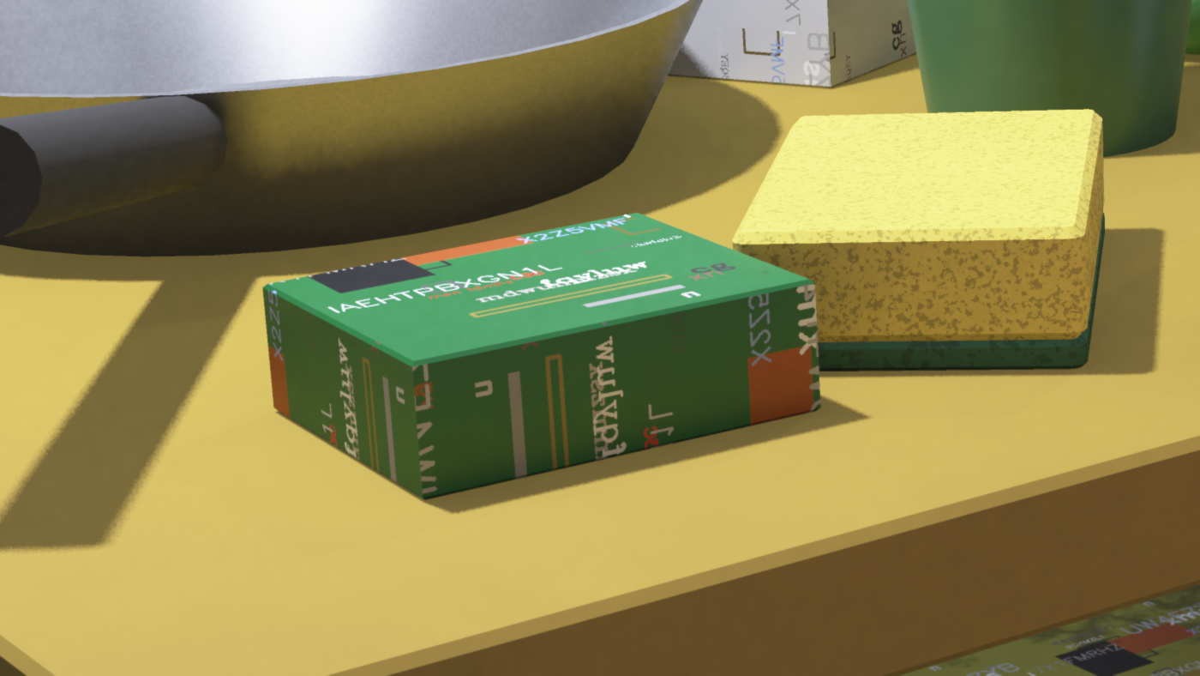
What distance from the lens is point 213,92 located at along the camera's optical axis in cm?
79.2

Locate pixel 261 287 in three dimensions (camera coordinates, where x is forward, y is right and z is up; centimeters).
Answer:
(79.5, -7.9, 1.2)

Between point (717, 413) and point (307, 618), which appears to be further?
point (717, 413)

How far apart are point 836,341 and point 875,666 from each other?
10.4 centimetres

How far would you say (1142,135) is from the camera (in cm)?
86.9

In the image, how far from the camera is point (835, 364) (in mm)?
700

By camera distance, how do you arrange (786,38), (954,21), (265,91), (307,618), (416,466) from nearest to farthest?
(307,618) → (416,466) → (265,91) → (954,21) → (786,38)

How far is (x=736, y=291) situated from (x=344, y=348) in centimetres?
7.7

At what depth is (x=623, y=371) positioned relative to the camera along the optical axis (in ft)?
2.14

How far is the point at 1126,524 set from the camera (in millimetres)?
639

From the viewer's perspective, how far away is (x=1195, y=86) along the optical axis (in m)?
0.94

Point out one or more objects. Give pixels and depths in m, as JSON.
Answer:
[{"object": "box", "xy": [541, 352], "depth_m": 0.643}]

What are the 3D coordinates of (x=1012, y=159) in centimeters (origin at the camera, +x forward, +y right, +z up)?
(74.4, 9.0, 3.9)

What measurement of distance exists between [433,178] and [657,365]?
7.17 inches

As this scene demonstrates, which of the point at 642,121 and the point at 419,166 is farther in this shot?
the point at 642,121

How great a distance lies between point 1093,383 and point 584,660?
5.96 inches

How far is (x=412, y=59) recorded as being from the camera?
1.00 meters

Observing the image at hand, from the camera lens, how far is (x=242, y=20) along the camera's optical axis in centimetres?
101.0
